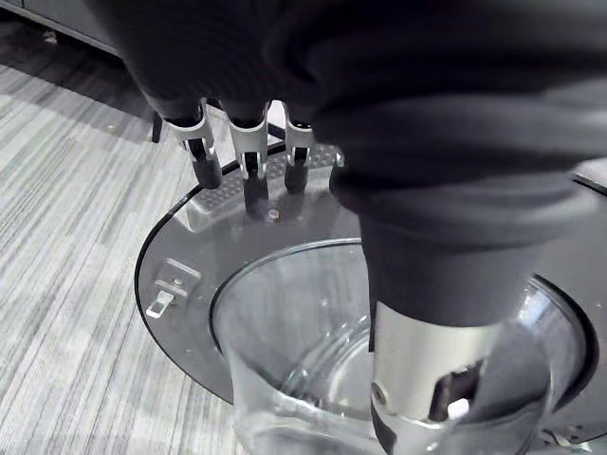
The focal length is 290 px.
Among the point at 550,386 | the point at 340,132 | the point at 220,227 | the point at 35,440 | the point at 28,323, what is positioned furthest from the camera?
the point at 28,323

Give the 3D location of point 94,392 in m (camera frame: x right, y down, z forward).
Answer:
(-0.385, 0.278, 0.511)

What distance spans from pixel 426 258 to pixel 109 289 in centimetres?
74.0

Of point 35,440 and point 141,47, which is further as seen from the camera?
point 35,440

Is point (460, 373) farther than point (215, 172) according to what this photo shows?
No

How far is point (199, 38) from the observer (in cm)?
6.0

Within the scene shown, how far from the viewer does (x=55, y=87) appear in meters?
0.89

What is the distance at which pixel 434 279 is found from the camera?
2.55 inches

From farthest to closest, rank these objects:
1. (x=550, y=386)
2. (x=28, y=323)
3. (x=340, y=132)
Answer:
(x=28, y=323) > (x=550, y=386) > (x=340, y=132)

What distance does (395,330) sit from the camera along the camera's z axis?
0.256 feet

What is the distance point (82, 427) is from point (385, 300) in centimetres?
64.2

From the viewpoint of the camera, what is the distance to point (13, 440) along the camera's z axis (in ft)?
1.40

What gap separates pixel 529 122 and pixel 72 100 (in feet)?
4.03

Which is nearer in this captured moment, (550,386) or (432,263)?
(432,263)

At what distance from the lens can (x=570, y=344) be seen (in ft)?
0.76

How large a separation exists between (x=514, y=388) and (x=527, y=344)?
59 millimetres

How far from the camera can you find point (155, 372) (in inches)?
22.53

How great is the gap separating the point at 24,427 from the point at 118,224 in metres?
0.44

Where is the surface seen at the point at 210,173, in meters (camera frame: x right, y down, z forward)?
(-0.058, -0.036, 0.165)

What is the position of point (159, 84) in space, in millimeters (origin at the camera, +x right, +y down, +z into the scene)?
(-41, -42, 79)

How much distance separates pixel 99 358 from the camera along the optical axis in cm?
54.4

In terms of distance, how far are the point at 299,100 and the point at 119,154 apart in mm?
997

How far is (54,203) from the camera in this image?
68.6cm
